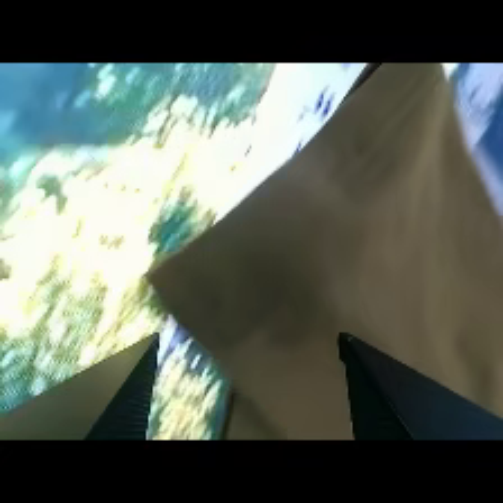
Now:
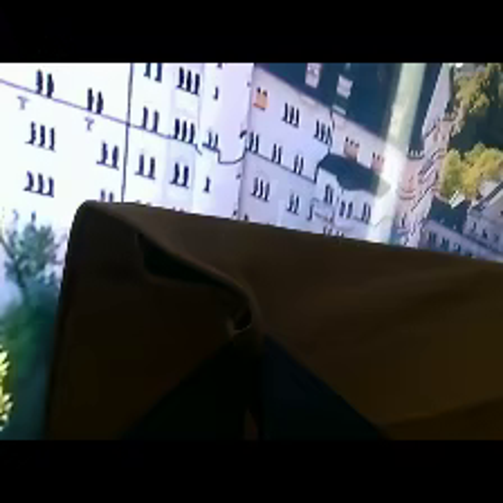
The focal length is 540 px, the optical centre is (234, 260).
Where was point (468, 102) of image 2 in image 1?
out of view
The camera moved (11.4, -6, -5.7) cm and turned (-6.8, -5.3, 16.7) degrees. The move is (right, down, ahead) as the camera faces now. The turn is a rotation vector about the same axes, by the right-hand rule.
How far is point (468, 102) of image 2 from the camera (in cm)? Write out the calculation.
Same point in image 1: out of view, so can't triangulate
Depth ≈ 35.9 cm
